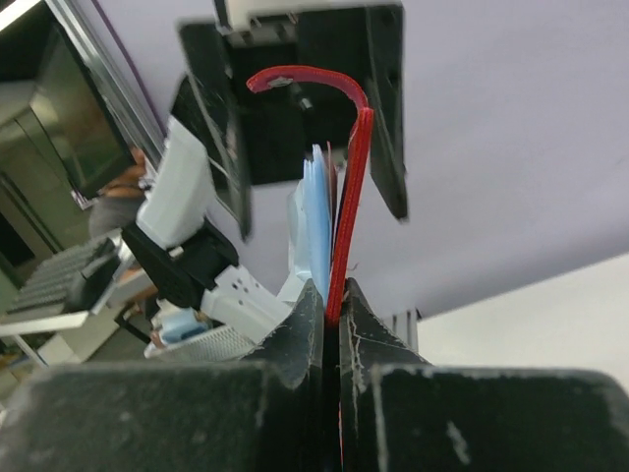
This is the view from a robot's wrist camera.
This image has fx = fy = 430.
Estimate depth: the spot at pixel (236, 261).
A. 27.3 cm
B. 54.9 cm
B.
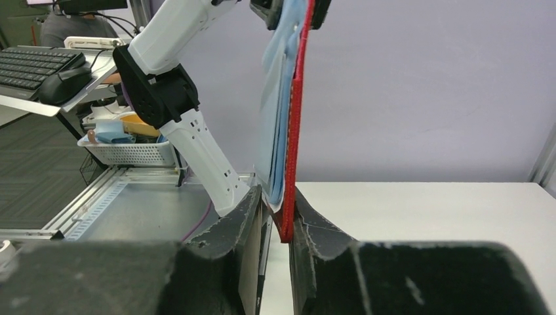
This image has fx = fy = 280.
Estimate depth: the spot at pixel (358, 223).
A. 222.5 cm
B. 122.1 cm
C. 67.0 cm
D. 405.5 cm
C.
